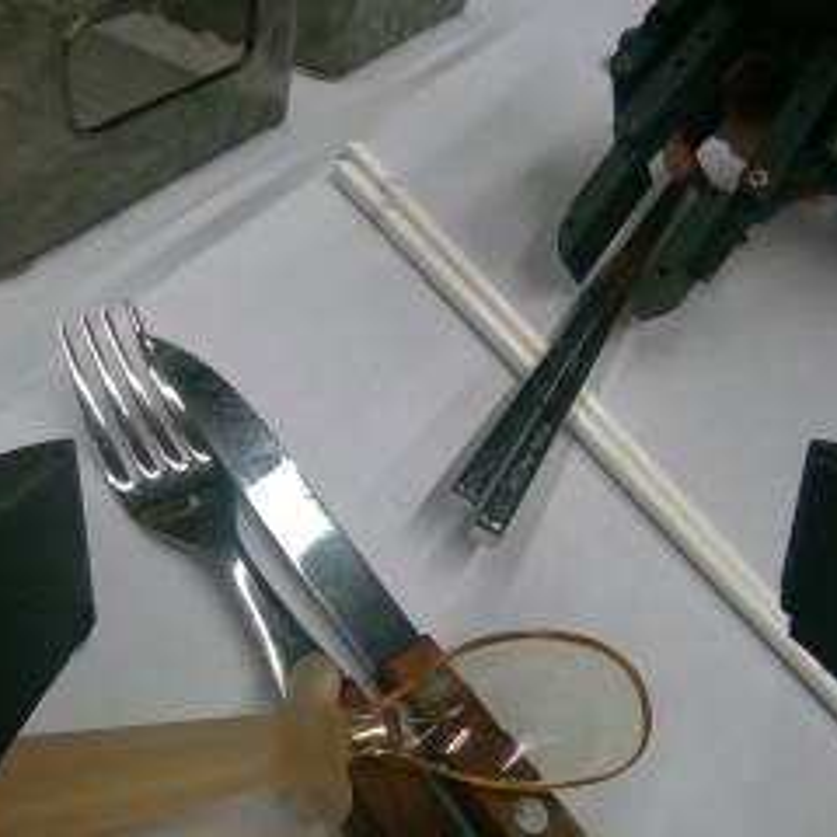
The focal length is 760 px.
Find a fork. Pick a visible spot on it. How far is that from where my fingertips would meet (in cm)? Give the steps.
Where the fingertips would meet: at (431, 469), depth ≈ 11.4 cm
Fork: at (169, 479), depth ≈ 17.0 cm
Forward = object depth - fingertip depth = 17.0 - 11.4 = 5.6 cm
Right of the fingertips ≈ -5.4 cm
Down from the fingertips ≈ 0.6 cm
Straight-line distance = √(forward² + right² + down²) = √(5.6² + (-5.4)² + 0.6²) = 7.8 cm
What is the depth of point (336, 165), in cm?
27.9
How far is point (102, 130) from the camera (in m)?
0.216
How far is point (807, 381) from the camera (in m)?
0.243
